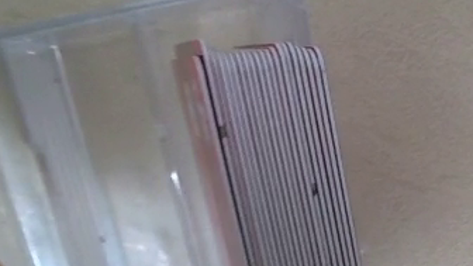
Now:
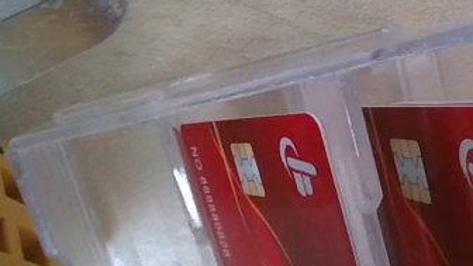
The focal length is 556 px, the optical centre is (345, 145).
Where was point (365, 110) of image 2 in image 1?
[170, 60]
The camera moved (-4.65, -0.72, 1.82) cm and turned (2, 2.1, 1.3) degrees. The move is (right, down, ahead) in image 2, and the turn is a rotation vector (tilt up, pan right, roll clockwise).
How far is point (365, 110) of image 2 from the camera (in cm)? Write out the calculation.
Same point in image 1: (170, 60)
Lens distortion: small
Corrected for the turn = (170, 60) rotated by (-2, -2.1, -1.3) degrees = (147, 83)
Parallax in x = 147 - 365 = -218 px
Pixels from centre = 147 - 345 = -198 px
Depth = (focal length * move right - pixels from centre * move ahead) / parallax = (556 * (-4.65) - (-198) * 1.82) / (-218) = (-2585.4 - (-360.36)) / (-218) = -2225.04 / (-218) = 10.2 cm
